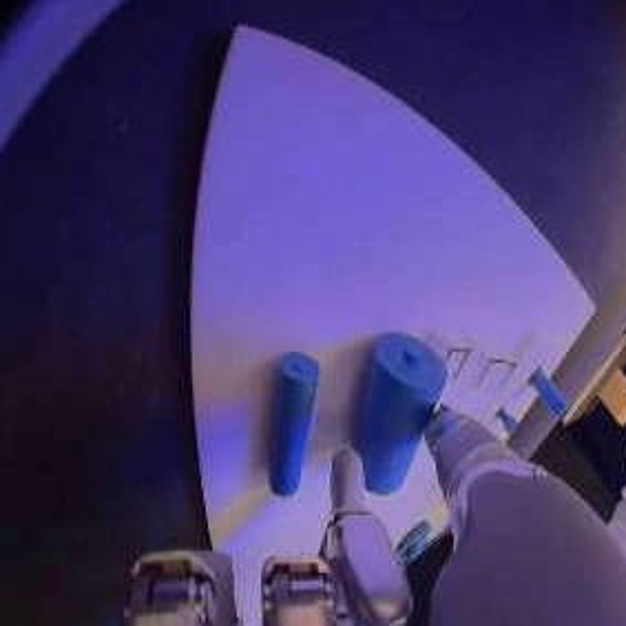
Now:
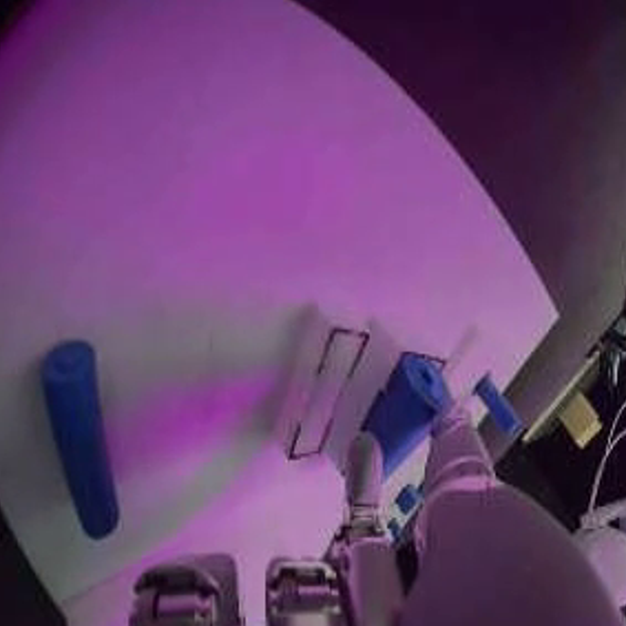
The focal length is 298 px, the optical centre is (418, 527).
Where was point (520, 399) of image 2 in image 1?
[565, 383]
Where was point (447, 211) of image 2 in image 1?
[517, 254]
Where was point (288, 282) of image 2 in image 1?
[420, 315]
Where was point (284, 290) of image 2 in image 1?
[417, 321]
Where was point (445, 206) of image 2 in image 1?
[516, 251]
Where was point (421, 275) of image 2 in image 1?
[498, 301]
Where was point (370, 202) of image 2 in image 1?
[472, 258]
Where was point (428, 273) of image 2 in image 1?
[502, 298]
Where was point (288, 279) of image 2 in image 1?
[420, 314]
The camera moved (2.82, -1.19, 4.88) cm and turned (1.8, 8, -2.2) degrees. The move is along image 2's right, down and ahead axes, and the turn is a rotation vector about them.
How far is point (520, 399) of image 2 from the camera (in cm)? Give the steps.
In image 1: (565, 383)
Lens distortion: too large to triangulate
Depth by eye ≈ 40.6 cm
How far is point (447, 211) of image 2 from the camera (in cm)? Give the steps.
In image 1: (517, 254)
Lens distortion: too large to triangulate
Depth by eye ≈ 9.6 cm
